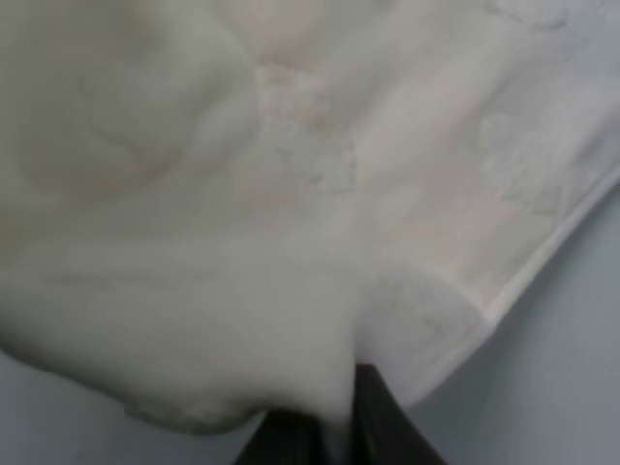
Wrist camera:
the surface at 387,420 depth from viewpoint (metres) = 0.093
Euclidean the surface at 420,437–the surface at 386,392 (metres) = 0.016
the surface at 296,409 camera distance (metres) = 0.097
Distance (the surface at 341,387, the surface at 296,409) (metres) = 0.012
the surface at 387,420 to the surface at 304,442 straight line (metres) = 0.014
camera range to the surface at 420,437 (metres) = 0.088
